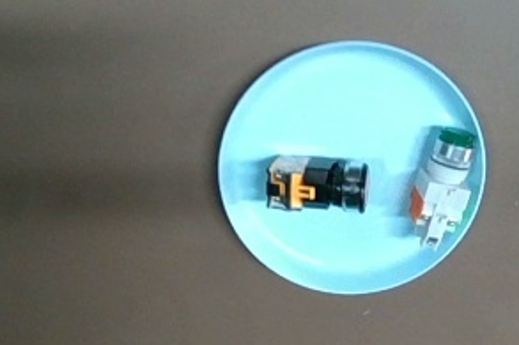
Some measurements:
How wide should I open the fingers to get around the plate near 356,99 in inches?
Answer:
7.3
What depth would a depth sensor at the camera report for the plate near 356,99 in inches?
Answer:
18.6
How far is the plate near 356,99 located from the component near 440,195 in inches?
Answer:
3.4
